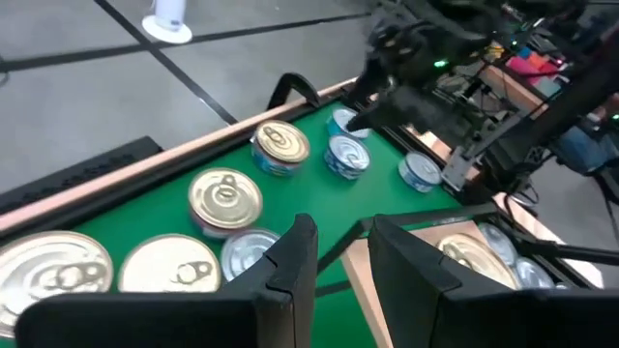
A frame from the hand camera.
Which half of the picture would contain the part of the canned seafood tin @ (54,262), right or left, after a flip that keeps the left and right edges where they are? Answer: left
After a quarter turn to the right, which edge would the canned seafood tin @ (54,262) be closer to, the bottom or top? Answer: top
